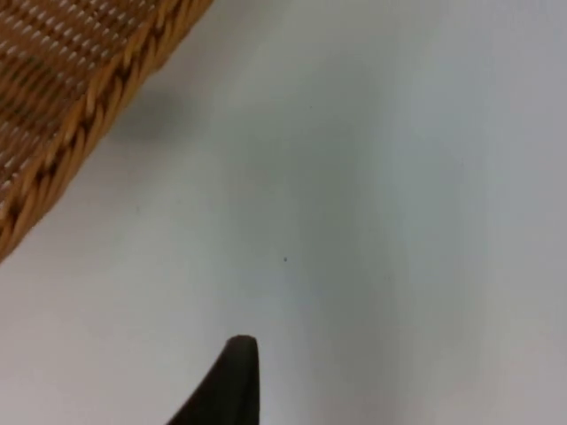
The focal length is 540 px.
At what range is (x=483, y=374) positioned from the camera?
36.4cm

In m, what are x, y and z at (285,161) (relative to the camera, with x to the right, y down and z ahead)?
(0.002, -0.050, 0.408)

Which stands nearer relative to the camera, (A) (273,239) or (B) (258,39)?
(A) (273,239)

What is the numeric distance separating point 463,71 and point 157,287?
0.942ft

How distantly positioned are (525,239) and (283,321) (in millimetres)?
182

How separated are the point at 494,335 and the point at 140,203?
0.877 ft

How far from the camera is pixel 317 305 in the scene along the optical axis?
0.378 m

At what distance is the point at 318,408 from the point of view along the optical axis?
1.178 feet

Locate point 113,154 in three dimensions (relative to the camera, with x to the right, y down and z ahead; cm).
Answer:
(-12.8, -5.6, 41.1)

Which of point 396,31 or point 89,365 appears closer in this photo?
point 89,365

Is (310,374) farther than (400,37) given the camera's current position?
No

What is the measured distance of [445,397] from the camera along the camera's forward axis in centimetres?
36.0

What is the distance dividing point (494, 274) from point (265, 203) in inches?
6.71

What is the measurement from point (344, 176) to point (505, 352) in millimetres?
165

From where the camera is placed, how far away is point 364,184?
1.318 ft

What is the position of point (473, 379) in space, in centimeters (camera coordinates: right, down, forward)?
(12.7, 10.1, 36.3)

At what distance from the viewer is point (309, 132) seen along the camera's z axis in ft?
1.358

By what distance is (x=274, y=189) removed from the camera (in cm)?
40.1

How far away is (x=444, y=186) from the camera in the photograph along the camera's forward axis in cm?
40.1

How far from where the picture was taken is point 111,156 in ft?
1.345

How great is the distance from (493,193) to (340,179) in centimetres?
11.2
